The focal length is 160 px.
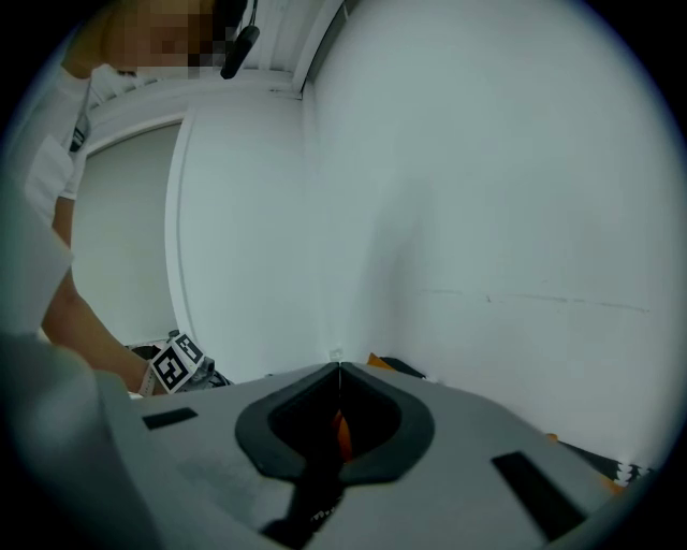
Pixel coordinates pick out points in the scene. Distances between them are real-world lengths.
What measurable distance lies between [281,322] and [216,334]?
18.00 inches

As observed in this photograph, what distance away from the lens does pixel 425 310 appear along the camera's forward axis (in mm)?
441

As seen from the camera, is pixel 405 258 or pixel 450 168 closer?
pixel 450 168

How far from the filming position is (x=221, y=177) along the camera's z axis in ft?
2.755

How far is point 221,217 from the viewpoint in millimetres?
870

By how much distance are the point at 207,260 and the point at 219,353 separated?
0.628 meters

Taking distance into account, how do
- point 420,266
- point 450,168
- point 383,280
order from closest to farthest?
point 450,168, point 420,266, point 383,280

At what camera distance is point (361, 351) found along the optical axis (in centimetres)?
80.0

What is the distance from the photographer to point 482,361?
28.5cm

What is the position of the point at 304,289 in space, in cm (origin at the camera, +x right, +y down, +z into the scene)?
(-29.1, 8.6, 113.8)

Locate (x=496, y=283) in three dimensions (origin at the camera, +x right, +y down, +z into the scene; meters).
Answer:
(0.314, 0.011, 0.265)

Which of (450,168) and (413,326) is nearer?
(450,168)

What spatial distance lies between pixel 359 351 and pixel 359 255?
1.660 feet

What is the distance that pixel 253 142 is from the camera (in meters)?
0.904

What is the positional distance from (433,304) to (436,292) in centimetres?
3.6

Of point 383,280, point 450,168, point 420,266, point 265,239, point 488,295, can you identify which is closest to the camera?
point 488,295

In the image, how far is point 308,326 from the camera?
1161 mm

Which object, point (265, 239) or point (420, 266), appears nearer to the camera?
point (420, 266)

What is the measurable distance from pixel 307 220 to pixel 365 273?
0.692 meters

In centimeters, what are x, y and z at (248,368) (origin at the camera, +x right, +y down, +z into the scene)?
(-68.9, 65.3, 97.1)

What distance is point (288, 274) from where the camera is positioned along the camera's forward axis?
1086mm

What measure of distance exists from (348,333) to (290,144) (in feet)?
4.707

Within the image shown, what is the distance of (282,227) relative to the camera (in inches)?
41.46
